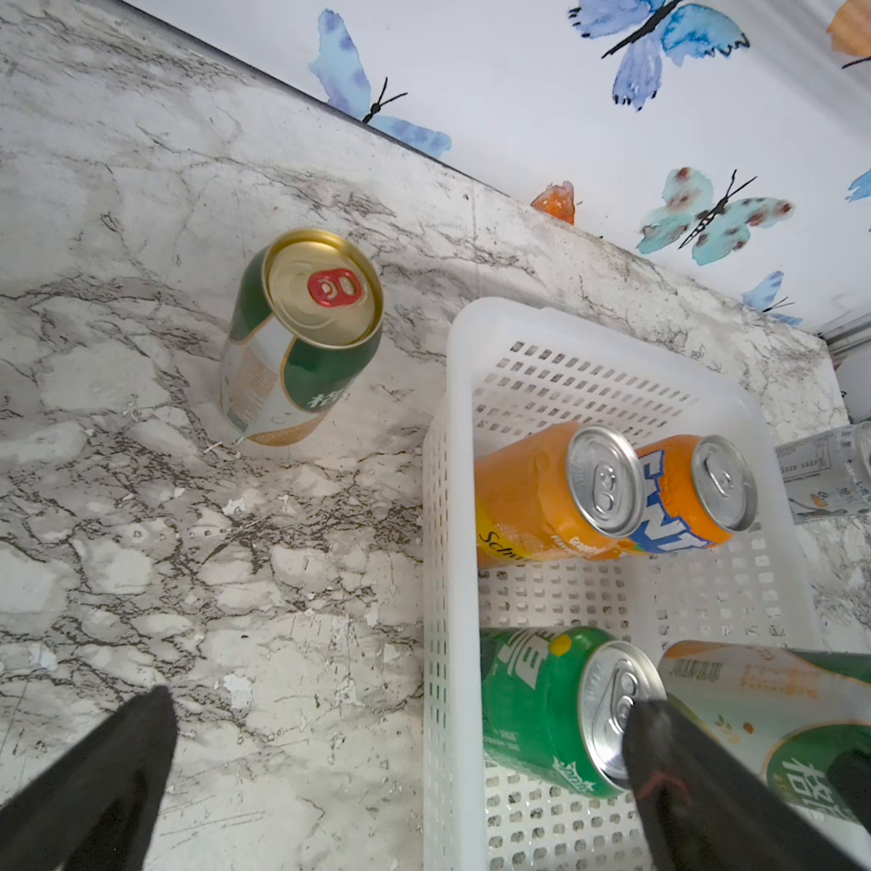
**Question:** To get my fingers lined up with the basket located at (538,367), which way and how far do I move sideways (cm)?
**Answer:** I'd say 8.6 centimeters right.

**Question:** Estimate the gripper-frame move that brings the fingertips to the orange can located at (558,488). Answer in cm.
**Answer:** The gripper should go 7.4 centimeters right, 3.1 centimeters down and 13.1 centimeters forward.

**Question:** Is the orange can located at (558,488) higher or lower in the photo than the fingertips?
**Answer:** In the photo, the orange can located at (558,488) appears higher than the fingertips.

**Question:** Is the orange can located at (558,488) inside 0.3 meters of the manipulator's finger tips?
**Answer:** yes

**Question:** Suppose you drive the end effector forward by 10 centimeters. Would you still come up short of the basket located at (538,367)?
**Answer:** yes

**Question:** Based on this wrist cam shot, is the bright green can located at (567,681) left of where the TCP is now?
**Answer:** no

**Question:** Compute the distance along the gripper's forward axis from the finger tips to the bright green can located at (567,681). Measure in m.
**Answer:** 0.076 meters forward.

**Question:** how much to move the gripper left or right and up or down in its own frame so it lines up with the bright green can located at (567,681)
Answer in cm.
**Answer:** It's 7.0 centimeters right and 8.5 centimeters down.

